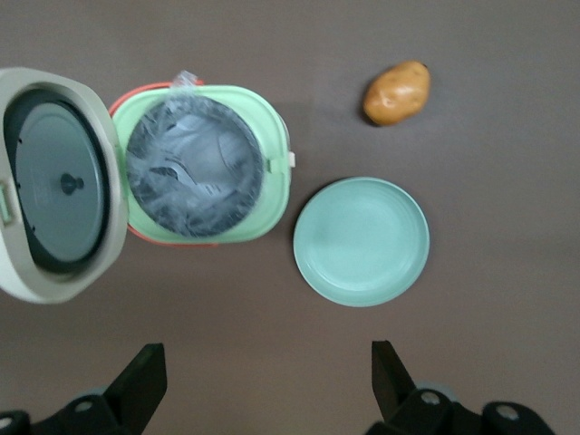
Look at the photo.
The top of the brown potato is six centimetres above the table.
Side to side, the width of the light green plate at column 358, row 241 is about twenty centimetres.
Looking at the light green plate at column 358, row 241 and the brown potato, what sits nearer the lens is the brown potato.
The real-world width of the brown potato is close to six centimetres.
